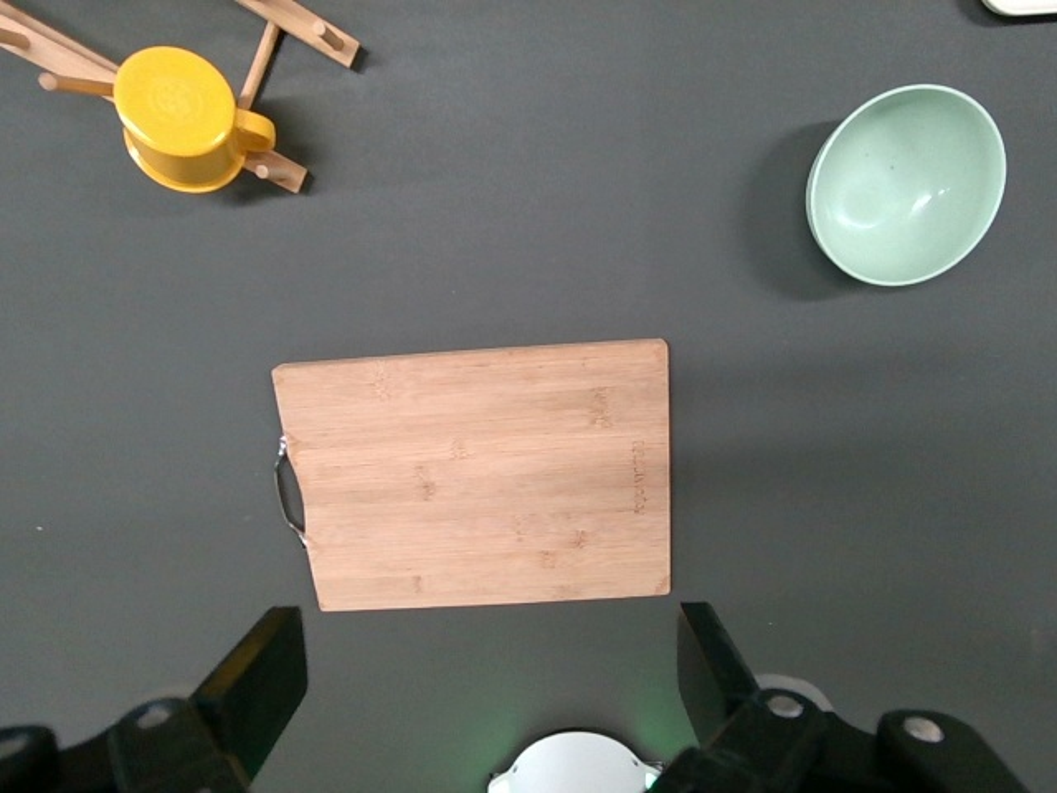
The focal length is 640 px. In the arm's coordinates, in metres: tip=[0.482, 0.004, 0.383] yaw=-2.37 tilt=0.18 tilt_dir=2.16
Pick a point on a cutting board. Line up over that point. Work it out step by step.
Cutting board: at (479, 478)
Going straight down, the gripper lands at: (535, 357)
Offset right in the picture ≈ -0.050 m
Offset up in the picture ≈ -0.106 m
Picture right, in the arm's axes = (cos(yaw), sin(yaw)) = (cos(-2.37), sin(-2.37)) = (-0.717, -0.697)
Picture up, in the arm's axes = (-sin(yaw), cos(yaw)) = (0.697, -0.717)
Move = offset right × picture right + offset up × picture up = -0.050 × (-0.717, -0.697) + (-0.106) × (0.697, -0.717) = (-0.038, 0.111) m
Target = tip + move = (0.482, 0.004) + (-0.038, 0.111) = (0.444, 0.115) m
Length of the move = √((-0.038)² + 0.111²) = 0.117 m
Lined up before the move (within 0.02 m)? 0.117 ≥ 0.02, so no
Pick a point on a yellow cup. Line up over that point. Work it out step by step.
Yellow cup: at (189, 136)
Going straight down, the gripper lands at: (535, 357)
Offset right in the picture ≈ -0.209 m
Offset up in the picture ≈ 0.163 m
Picture right, in the arm's axes = (cos(yaw), sin(yaw)) = (cos(-2.37), sin(-2.37)) = (-0.717, -0.697)
Picture up, in the arm's axes = (-sin(yaw), cos(yaw)) = (0.697, -0.717)
Move = offset right × picture right + offset up × picture up = -0.209 × (-0.717, -0.697) + 0.163 × (0.697, -0.717) = (0.263, 0.029) m
Target = tip + move = (0.482, 0.004) + (0.263, 0.029) = (0.745, 0.033) m
Length of the move = √(0.263² + 0.029²) = 0.265 m
Lined up before the move (within 0.02 m)? 0.265 ≥ 0.02, so no
